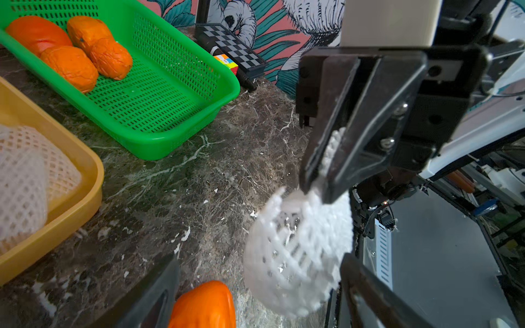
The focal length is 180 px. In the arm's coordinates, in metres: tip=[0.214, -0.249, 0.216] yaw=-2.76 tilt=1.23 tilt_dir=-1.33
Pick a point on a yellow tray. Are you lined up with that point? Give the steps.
Yellow tray: pixel (70, 213)
Going straight down, the gripper lands at: (209, 299)
Offset right in the image ≈ -0.151 m
Offset up in the image ≈ 0.058 m
Image right, in the arm's axes = (cos(yaw), sin(yaw)) = (cos(-2.76), sin(-2.76)) = (-0.928, -0.372)
Image up, in the arm's axes = (-sin(yaw), cos(yaw)) = (0.372, -0.928)
Move = offset right · image right + offset up · image up = -0.151 · (-0.928, -0.372) + 0.058 · (0.372, -0.928) = (0.162, 0.002) m
Target = tip + move = (0.214, -0.249) + (0.162, 0.002) = (0.376, -0.247) m
Distance to move = √(0.162² + 0.002²) = 0.162 m
Lined up (within 0.02 m)? 0.162 ≥ 0.02, so no
